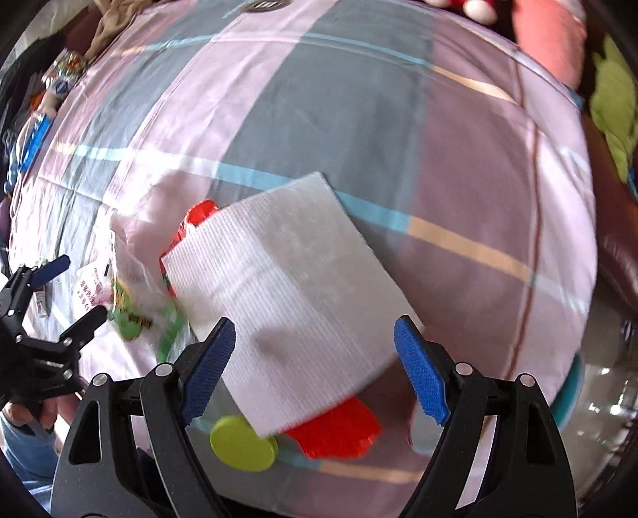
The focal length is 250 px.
Q1. The yellow-green round lid @ <243, 442> or the surface at <342, 85>, farther from camera? Answer in a sentence.
A1. The surface at <342, 85> is the more distant one.

Q2. The surface at <504, 346> or the surface at <430, 443>, farther from camera? Answer in a sentence.
A2. The surface at <504, 346> is the more distant one.

Q3. The surface at <514, 170> or the white paper towel @ <286, 278>, farther from camera? Answer in a sentence.
A3. The surface at <514, 170> is the more distant one.

Q4. The surface at <206, 94> or the surface at <310, 319>, farther from camera? Answer in a sentence.
A4. The surface at <206, 94> is the more distant one.

Q5. The surface at <257, 200> or the shiny red wrapper @ <335, 430>, farther from camera? Answer in a sentence.
A5. The surface at <257, 200> is the more distant one.

